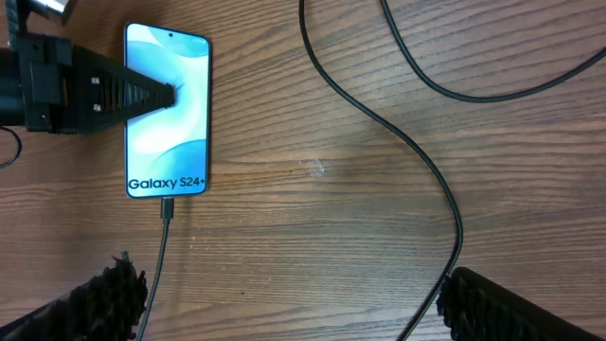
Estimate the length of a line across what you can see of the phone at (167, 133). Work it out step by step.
Real size ≈ 16.0 cm
Endpoints: (167, 28), (167, 195)
Size in pixels = 195 − 28 = 167 px
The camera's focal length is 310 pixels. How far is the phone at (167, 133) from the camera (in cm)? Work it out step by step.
Depth = focal length × real size ÷ size in pixels = 310 × 16.0 ÷ 167 = 29.7 cm
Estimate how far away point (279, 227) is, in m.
0.32
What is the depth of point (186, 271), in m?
0.36
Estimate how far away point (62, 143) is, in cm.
38.0
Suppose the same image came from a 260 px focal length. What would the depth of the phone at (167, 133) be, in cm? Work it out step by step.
Depth = focal length × real size ÷ size in pixels = 260 × 16.0 ÷ 167 = 24.9 cm
